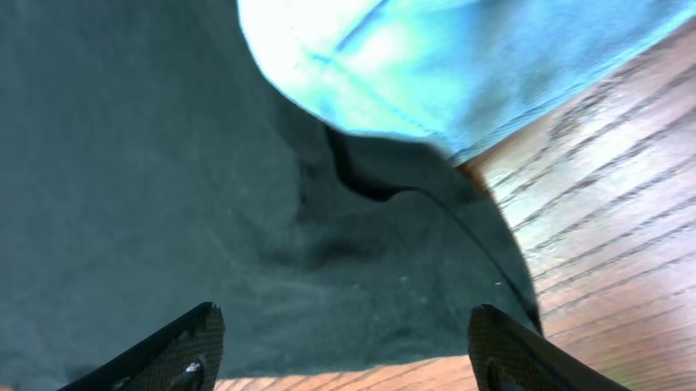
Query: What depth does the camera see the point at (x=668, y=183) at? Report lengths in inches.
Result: 3.9 in.
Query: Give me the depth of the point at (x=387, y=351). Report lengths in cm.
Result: 17.8 cm.
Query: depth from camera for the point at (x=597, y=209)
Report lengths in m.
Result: 0.107 m.
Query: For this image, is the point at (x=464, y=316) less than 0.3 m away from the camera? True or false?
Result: True.
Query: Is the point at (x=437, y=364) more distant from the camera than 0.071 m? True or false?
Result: True.
